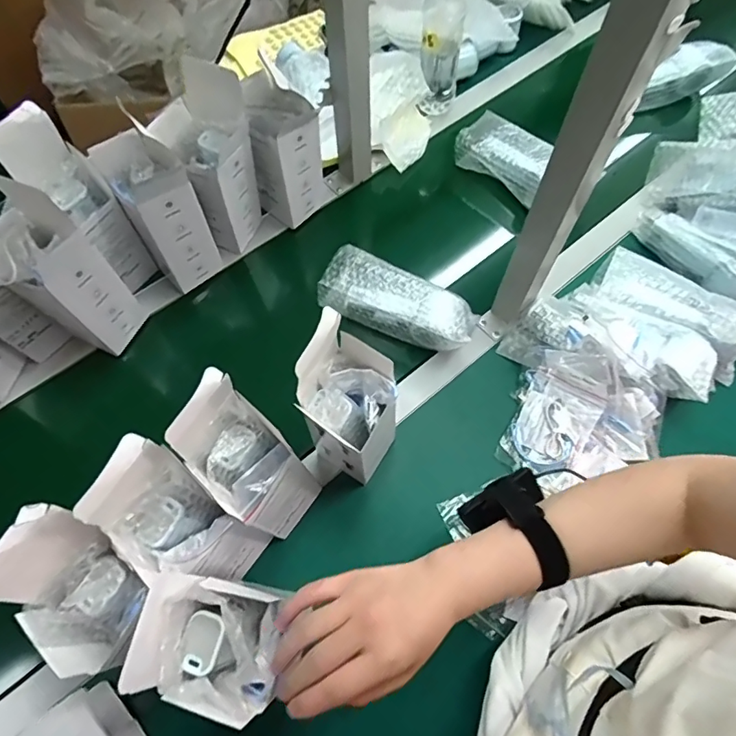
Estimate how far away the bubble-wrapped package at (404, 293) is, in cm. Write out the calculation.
Endpoints: (323, 273), (470, 341)
True span ~ 21.8 cm
Span in pixels = sqrt((470 - 323)**2 + (341 - 273)**2) = 162 px
Focal length ~ 480 px
Depth = focal length * true span / span in pixels = 480 * 21.8 / 162 = 64.6 cm
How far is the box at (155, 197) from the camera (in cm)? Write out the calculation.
Endpoints: (119, 133), (211, 277)
True span ~ 22.1 cm
Span in pixels = sqrt((211 - 119)**2 + (277 - 133)**2) = 171 px
Depth = focal length * true span / span in pixels = 480 * 22.1 / 171 = 62.0 cm
